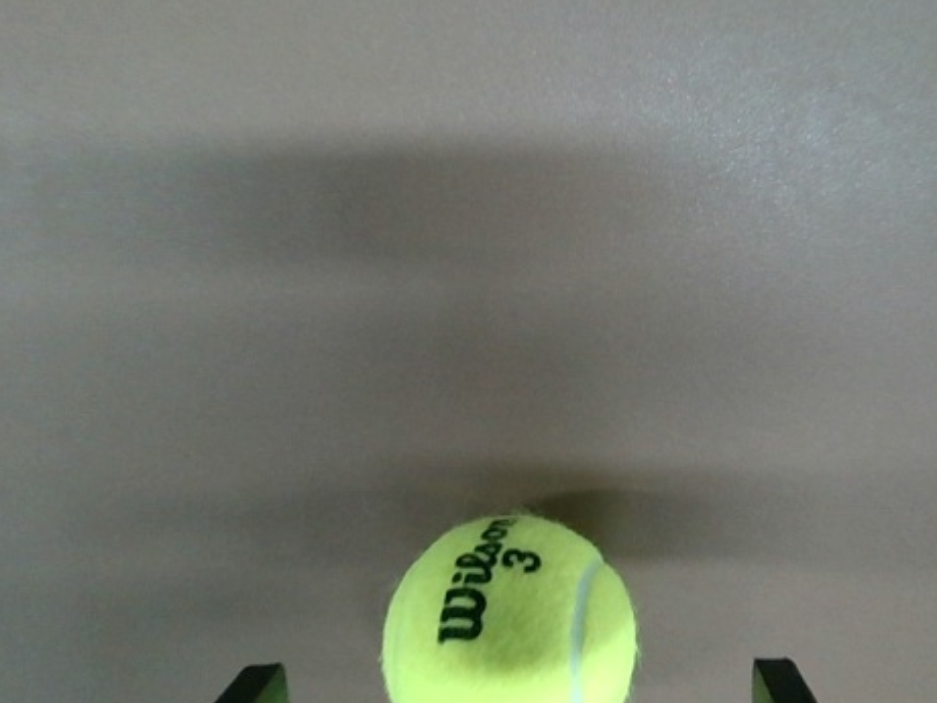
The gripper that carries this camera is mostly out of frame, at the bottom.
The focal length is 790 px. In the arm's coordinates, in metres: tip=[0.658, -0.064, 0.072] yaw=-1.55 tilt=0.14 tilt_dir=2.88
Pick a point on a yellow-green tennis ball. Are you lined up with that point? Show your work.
Yellow-green tennis ball: at (510, 646)
Where the gripper would land: (531, 607)
Error right in the picture ≈ -0.004 m
Error up in the picture ≈ -0.007 m
Picture right, in the arm's axes = (cos(yaw), sin(yaw)) = (cos(-1.55), sin(-1.55)) = (0.021, -1.000)
Picture up, in the arm's axes = (-sin(yaw), cos(yaw)) = (1.000, 0.021)
Move = error right * picture right + error up * picture up = -0.004 * (0.021, -1.000) + (-0.007) * (1.000, 0.021) = (-0.007, 0.004) m
New position = tip + move = (0.658, -0.064) + (-0.007, 0.004) = (0.651, -0.060) m
Distance to move = sqrt((-0.007)^2 + 0.004^2) = 0.008 m
Lined up (within 0.02 m)? 0.008 < 0.02, so yes
